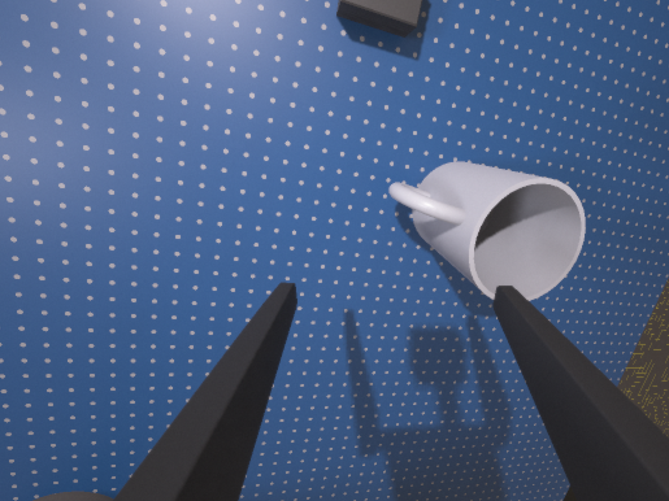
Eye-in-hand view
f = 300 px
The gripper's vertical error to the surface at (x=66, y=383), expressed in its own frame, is 4 in down.
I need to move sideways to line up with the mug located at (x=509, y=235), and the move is 4 in right.
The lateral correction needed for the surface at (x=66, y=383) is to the left.
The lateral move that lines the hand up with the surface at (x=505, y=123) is 4 in right.
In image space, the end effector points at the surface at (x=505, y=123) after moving up.
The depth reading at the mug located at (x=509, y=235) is 9 in.
